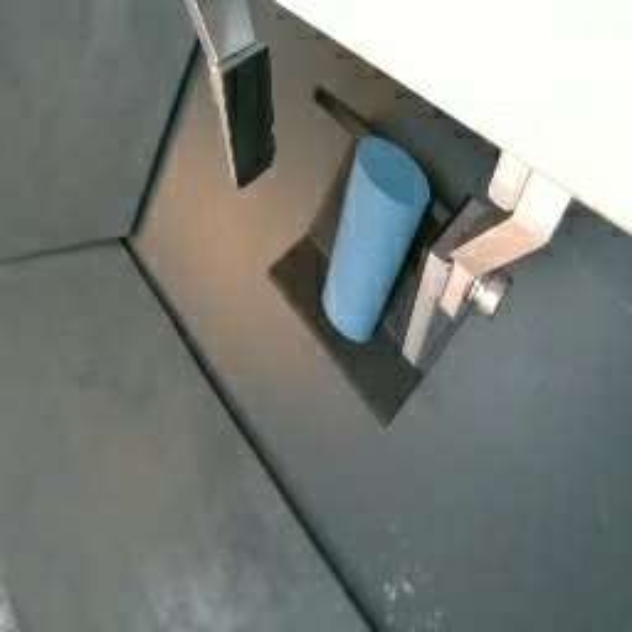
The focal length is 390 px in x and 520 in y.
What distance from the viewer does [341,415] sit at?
1.018 ft

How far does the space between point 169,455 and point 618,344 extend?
0.338 meters

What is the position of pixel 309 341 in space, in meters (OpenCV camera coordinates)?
(0.001, 0.016, 0.319)

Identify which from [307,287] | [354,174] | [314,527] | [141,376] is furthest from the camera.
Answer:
[141,376]

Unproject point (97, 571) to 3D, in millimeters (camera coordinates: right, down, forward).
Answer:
(-174, 158, 314)

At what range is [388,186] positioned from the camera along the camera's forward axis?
0.190 metres

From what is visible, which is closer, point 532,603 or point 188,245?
point 532,603

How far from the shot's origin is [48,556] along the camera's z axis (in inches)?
12.48

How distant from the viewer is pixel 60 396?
14.21 inches

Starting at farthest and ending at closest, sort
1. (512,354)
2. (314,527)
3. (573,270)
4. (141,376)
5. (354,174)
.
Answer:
(141,376) → (314,527) → (512,354) → (573,270) → (354,174)

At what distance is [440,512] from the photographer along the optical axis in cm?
27.7

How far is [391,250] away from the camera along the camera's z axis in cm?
20.7

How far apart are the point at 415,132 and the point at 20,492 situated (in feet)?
1.288

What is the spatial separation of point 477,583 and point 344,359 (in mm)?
152

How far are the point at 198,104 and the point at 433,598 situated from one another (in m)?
0.368

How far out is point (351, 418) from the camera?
307mm

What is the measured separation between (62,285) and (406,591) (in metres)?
0.394

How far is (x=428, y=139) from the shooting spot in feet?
0.846

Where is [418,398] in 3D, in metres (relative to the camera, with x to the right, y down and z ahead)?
(0.079, 0.045, 0.278)

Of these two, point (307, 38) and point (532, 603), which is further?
point (307, 38)

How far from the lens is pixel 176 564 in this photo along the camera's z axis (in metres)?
0.316

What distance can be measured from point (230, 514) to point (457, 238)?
28.7 cm

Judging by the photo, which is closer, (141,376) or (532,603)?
(532,603)
